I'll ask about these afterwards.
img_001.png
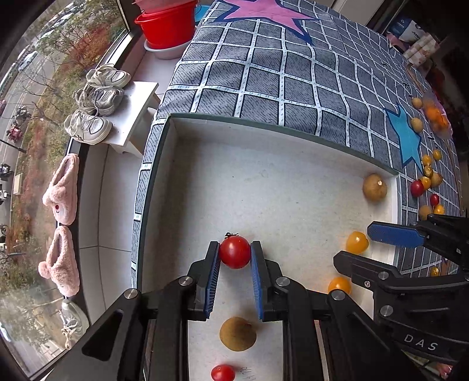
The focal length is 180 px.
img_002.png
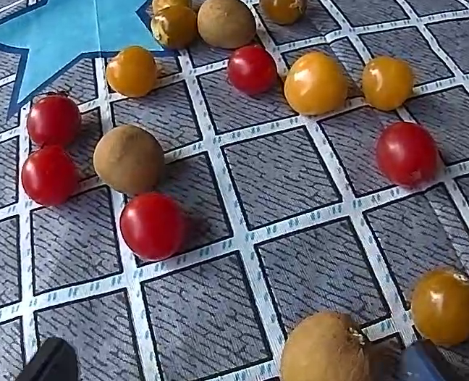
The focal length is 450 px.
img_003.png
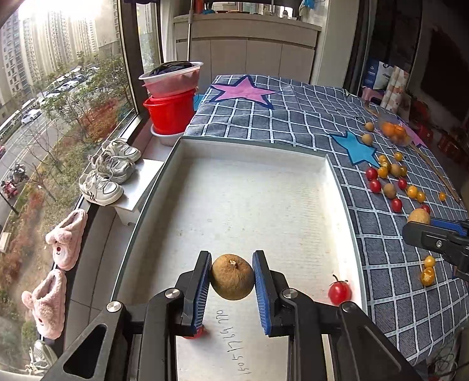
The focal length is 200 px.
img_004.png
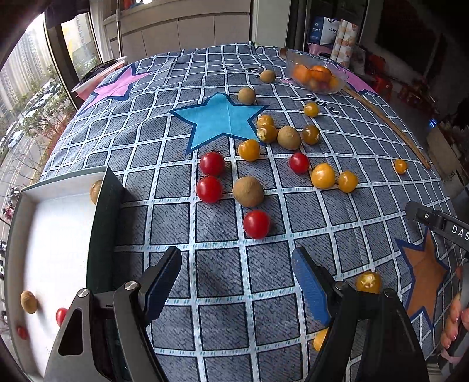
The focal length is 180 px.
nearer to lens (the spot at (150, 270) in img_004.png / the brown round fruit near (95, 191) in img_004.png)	The spot at (150, 270) in img_004.png
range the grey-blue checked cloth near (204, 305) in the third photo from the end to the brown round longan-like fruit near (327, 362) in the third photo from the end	47 mm
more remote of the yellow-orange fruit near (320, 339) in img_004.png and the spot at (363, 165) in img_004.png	The spot at (363, 165) in img_004.png
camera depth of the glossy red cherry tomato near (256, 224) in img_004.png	129 mm
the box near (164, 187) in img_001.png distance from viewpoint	120 mm
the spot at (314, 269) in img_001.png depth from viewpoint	134 mm
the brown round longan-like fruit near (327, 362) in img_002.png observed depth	101 mm
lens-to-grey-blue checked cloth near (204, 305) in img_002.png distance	135 mm
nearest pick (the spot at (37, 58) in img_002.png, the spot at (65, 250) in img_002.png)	The spot at (65, 250) in img_002.png
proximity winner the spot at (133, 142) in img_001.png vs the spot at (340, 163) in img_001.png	The spot at (340, 163) in img_001.png
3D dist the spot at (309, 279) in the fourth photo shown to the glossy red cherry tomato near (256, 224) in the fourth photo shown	57 mm
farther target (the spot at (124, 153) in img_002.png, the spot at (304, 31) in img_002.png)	The spot at (304, 31) in img_002.png
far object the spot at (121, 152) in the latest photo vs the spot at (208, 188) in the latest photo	The spot at (121, 152) in the latest photo
